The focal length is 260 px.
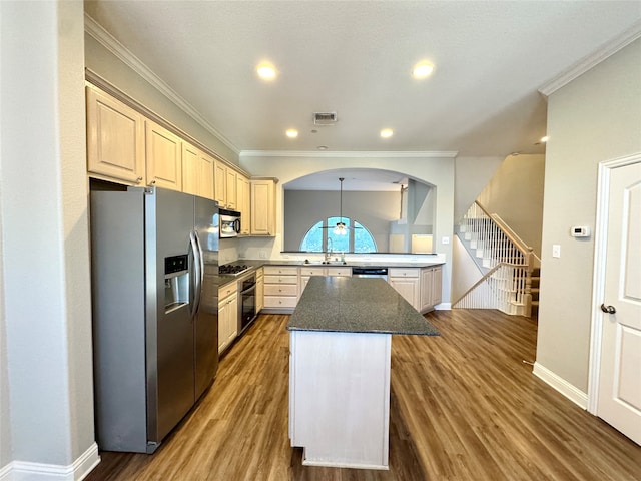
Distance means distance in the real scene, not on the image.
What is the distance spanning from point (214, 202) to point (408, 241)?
17.1 feet

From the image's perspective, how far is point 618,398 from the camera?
197 centimetres

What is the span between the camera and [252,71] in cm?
235

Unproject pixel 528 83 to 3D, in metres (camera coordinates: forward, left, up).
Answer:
(2.53, -2.00, 1.51)

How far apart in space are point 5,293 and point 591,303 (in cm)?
406

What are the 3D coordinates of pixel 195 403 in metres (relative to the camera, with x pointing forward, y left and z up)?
(2.21, 1.04, -1.36)

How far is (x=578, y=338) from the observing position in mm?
2312

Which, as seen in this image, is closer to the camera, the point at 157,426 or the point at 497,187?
the point at 157,426

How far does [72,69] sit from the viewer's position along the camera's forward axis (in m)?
1.46

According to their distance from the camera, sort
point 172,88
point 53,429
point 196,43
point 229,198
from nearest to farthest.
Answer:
point 53,429 → point 196,43 → point 172,88 → point 229,198

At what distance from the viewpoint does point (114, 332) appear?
1691 mm

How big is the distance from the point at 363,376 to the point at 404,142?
3.80 m

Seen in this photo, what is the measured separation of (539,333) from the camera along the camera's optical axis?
2.74 meters

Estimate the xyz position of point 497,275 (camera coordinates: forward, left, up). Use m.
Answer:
(5.41, -3.64, -0.71)

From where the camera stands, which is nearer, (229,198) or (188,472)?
(188,472)

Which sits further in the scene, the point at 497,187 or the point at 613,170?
the point at 497,187

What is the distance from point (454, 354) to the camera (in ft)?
10.6

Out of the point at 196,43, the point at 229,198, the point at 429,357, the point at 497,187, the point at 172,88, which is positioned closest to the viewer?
the point at 196,43

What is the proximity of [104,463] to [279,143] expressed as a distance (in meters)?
4.12

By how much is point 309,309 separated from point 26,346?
161cm

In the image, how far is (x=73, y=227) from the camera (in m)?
1.48

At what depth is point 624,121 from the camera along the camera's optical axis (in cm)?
195

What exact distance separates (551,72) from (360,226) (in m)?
7.29
